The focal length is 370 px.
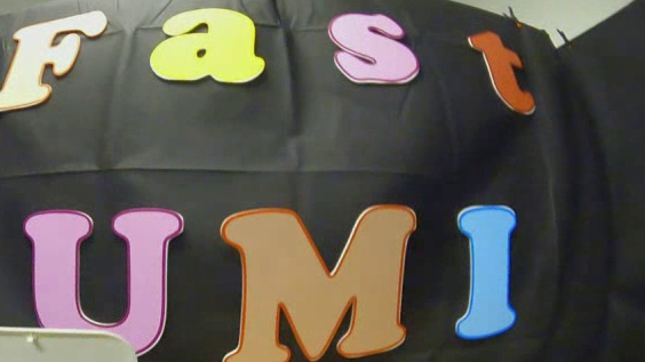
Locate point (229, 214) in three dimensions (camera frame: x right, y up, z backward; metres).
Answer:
(-0.147, -0.059, -0.557)

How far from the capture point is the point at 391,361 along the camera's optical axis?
0.557 meters

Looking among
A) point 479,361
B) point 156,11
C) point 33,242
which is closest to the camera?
point 33,242

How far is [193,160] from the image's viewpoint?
577 millimetres

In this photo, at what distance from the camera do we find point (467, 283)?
2.003 feet

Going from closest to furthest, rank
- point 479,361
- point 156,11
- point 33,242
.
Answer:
point 33,242 < point 479,361 < point 156,11

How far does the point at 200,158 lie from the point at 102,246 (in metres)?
0.240

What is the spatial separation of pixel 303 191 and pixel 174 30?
1.604 feet

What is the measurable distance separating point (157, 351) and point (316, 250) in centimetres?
32.3

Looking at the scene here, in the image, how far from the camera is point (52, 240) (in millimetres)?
487

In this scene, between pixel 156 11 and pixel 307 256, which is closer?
pixel 307 256

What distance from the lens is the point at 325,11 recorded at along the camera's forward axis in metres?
0.762

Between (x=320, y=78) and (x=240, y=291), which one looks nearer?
(x=240, y=291)

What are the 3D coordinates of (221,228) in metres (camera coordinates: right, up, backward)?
(-0.148, -0.080, -0.511)

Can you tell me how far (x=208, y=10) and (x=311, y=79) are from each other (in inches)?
12.24

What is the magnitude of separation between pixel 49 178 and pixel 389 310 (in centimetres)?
66.2

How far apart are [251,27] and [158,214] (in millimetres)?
493

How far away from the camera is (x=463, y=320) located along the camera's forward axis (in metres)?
0.589

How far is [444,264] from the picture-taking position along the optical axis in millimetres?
615

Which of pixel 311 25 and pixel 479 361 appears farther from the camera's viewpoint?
pixel 311 25

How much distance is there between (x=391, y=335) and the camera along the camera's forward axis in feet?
1.858

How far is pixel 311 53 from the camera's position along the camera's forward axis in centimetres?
70.6

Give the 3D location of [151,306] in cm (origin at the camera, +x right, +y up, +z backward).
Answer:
(-26.3, -22.8, -49.3)
